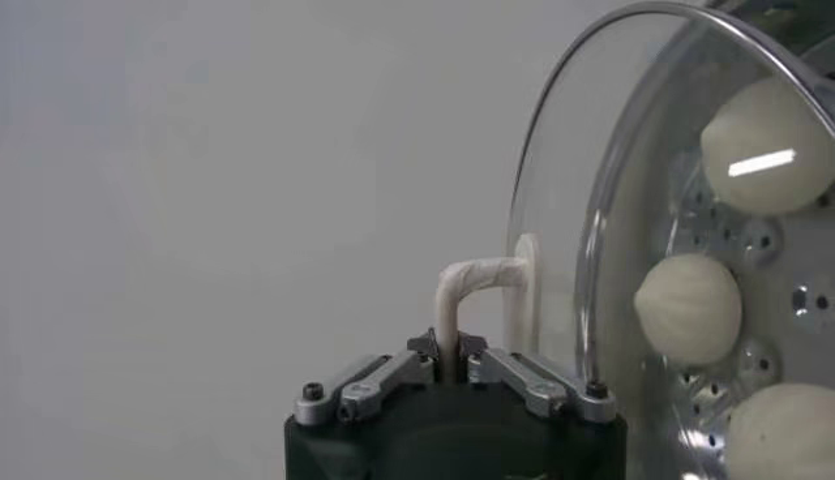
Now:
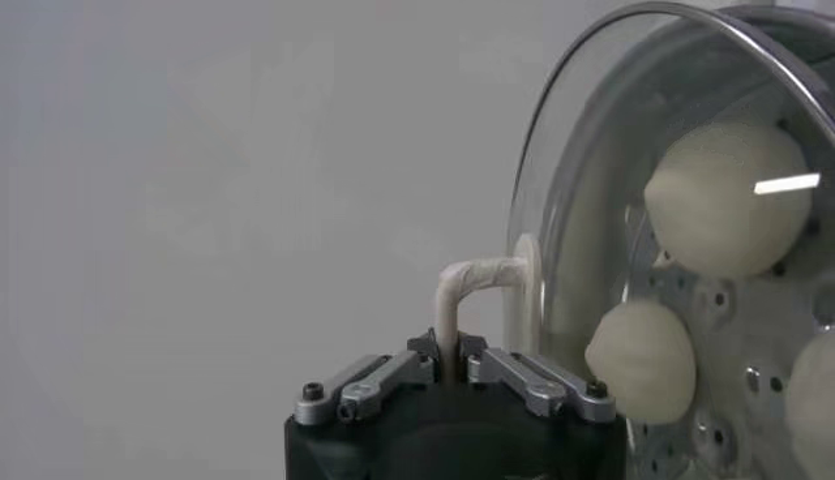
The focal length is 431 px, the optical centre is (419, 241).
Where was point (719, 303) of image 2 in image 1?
[765, 245]
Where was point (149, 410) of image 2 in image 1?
[193, 368]
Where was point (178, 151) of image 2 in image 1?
[240, 127]
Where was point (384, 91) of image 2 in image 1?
[433, 84]
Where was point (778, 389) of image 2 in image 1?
[823, 307]
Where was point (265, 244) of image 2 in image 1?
[314, 217]
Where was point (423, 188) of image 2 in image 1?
[465, 175]
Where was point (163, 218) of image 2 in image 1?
[222, 187]
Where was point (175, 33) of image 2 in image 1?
[246, 20]
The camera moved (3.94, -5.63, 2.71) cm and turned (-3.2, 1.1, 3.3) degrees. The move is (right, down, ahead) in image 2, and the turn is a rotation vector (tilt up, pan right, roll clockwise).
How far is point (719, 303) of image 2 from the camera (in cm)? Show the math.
Same point in image 1: (765, 245)
Lens distortion: small
Without the rotation = (765, 245) rotated by (3.2, -1.1, -3.3) degrees = (751, 202)
Shift in y = 202 - 303 = -101 px
Pixels from centre = 202 - 241 = -39 px
Depth = (focal length * move down - pixels from centre * move ahead) / shift = (431 * (-5.63) - (-39) * 2.71) / (-101) = (-2426.53 - (-105.69)) / (-101) = -2320.84 / (-101) = 23.0 cm
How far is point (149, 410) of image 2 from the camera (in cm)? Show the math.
Same point in image 1: (193, 368)
Lens distortion: small
Without the rotation = (193, 368) rotated by (3.2, -1.1, -3.3) degrees = (193, 356)
Shift in y = 356 - 410 = -54 px
Pixels from centre = 356 - 241 = 115 px
Depth = (focal length * move down - pixels from centre * move ahead) / shift = (431 * (-5.63) - 115 * 2.71) / (-54) = (-2426.53 - 311.65) / (-54) = -2738.18 / (-54) = 50.7 cm
